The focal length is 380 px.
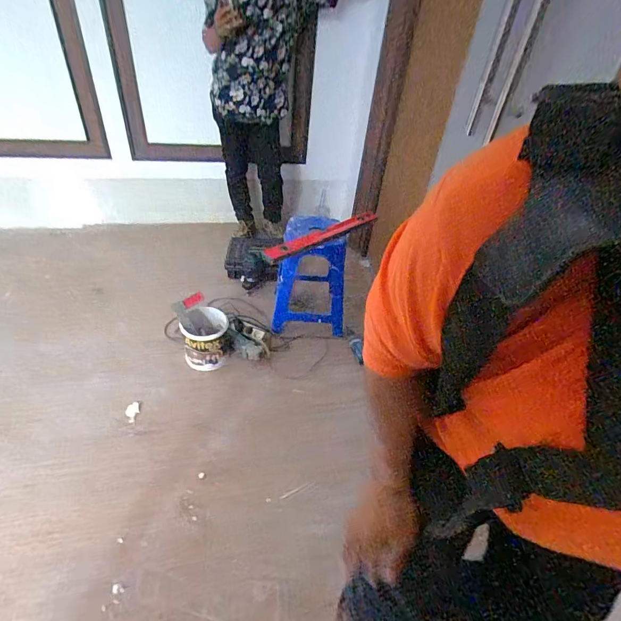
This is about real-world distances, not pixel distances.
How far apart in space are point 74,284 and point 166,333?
2.150 feet

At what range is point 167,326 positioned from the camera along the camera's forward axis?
1579mm

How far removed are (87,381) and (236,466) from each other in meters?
0.608

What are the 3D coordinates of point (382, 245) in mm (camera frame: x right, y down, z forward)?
(304, -275, 1616)

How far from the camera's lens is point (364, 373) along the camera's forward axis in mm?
1486

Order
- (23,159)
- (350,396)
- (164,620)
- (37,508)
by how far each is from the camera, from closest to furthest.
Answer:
(164,620) < (37,508) < (350,396) < (23,159)

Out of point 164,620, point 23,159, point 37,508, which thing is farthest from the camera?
point 23,159

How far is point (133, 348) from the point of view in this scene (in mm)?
1486

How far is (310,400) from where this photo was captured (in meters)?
1.423

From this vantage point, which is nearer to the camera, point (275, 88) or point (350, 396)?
point (350, 396)

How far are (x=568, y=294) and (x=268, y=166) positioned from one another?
6.060ft

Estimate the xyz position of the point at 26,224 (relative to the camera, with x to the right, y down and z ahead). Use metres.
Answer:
(-1.609, -0.486, 2.166)

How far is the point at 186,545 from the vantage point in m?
1.035

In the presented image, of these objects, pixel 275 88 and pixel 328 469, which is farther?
pixel 275 88

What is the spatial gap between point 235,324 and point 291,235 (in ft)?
1.381

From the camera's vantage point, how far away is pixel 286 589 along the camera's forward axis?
96.4 cm

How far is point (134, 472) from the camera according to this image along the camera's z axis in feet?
3.797

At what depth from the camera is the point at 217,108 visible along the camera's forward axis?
1631 mm

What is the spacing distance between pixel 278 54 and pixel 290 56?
0.103m

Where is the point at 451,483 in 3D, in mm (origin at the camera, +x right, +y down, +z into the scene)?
(201, 247, 545)

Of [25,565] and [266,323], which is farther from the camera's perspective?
[266,323]

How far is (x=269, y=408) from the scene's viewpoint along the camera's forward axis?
1381 mm

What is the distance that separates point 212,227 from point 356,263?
3.062 feet
